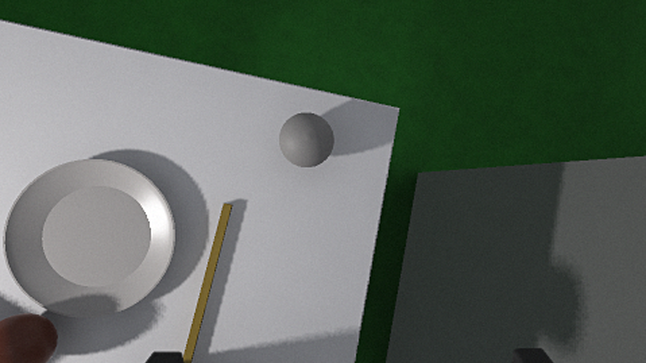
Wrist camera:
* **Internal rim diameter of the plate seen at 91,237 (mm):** 150
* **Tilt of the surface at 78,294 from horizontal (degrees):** 23
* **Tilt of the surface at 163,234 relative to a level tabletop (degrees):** 25
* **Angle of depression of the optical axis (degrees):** 84
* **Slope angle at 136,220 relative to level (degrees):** 0
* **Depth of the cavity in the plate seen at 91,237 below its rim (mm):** 11
